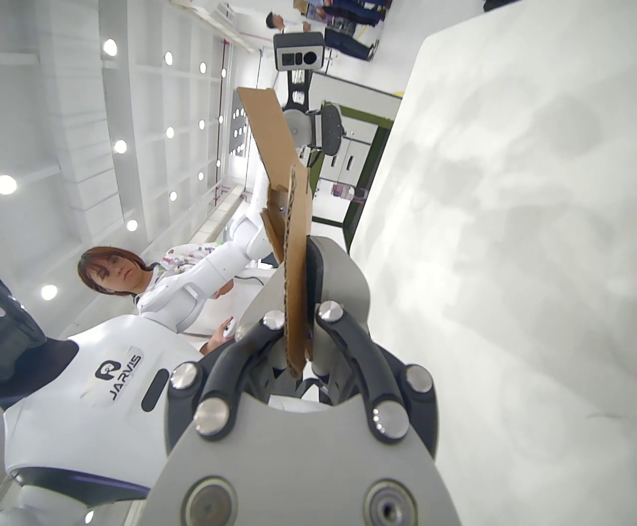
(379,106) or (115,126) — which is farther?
(115,126)

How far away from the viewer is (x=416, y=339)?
372mm

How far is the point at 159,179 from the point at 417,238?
6.310 meters

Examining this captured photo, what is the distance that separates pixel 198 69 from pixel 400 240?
23.473ft

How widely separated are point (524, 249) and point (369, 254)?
0.410m

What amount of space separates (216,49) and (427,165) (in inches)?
302.82

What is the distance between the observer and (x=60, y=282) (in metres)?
3.810

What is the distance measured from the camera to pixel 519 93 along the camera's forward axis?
0.801ft

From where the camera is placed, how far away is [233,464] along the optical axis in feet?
0.156

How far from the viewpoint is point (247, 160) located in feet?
22.135

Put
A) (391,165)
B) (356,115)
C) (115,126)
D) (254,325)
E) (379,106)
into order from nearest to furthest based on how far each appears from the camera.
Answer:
(254,325)
(391,165)
(356,115)
(379,106)
(115,126)

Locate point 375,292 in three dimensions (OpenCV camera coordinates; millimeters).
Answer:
(145, 94, 546)

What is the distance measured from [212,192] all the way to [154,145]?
2.148m

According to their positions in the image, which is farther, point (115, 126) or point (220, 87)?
point (220, 87)

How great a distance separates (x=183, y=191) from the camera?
613.0 centimetres

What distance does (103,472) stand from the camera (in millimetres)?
283

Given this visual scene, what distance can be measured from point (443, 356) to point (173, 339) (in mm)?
475

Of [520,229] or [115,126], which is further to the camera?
[115,126]

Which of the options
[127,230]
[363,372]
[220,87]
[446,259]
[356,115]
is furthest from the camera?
[220,87]

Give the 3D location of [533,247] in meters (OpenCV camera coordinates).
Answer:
(0.211, -0.004, 0.213)

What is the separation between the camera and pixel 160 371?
386mm

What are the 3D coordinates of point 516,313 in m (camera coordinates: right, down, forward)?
(0.200, 0.061, 0.219)

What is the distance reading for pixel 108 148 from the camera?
420.1cm
